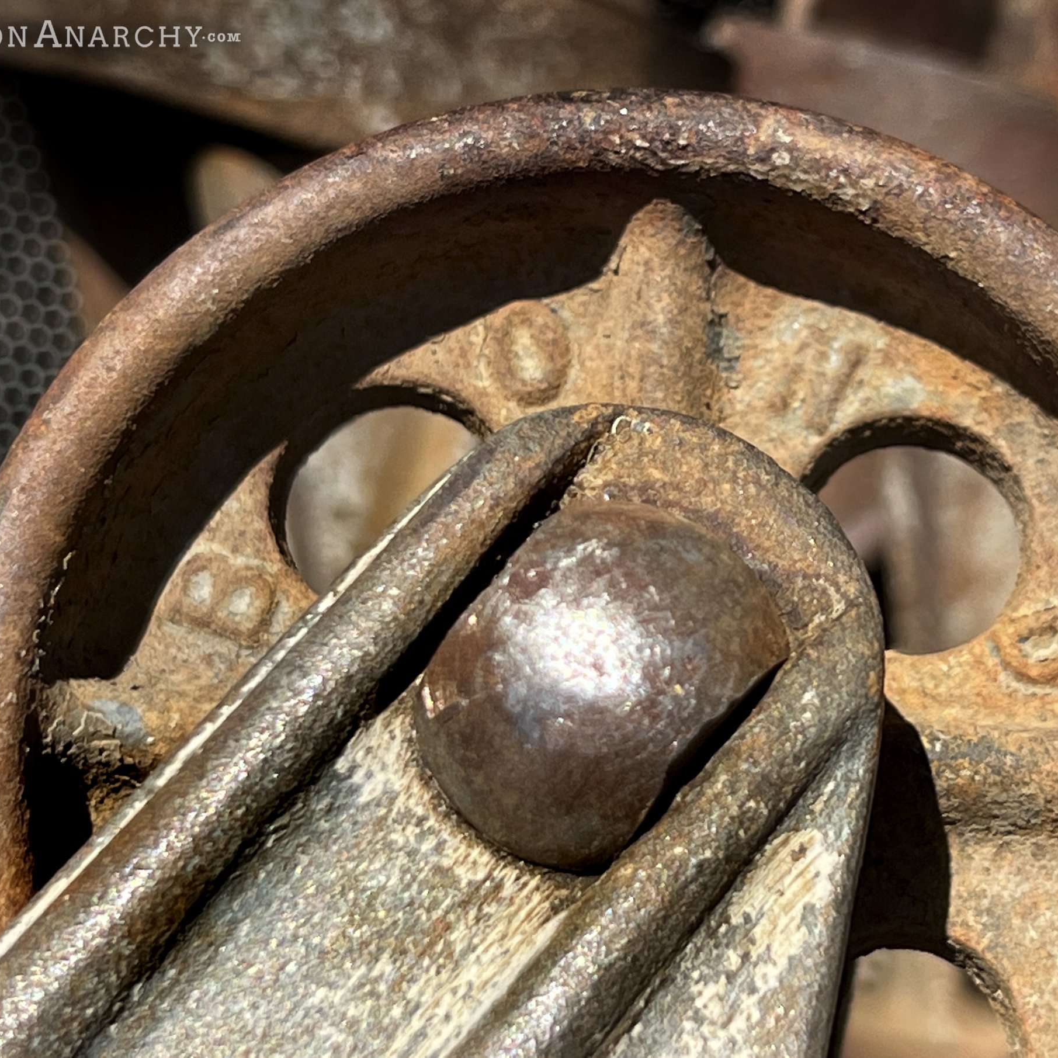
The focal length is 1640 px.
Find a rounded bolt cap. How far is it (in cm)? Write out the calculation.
Location: (592, 680)
Opposite edges: (467, 817), (718, 540)
Size in the image = √((718 - 467)² + (817 - 540)²) = 374 px
Actual size ≈ 2.6 cm
Distance = focal length × actual size / size in the image = 1640 × 2.6 / 374 = 11.4 cm
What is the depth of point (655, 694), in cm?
11.2
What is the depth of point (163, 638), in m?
0.143
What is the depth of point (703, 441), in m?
0.122
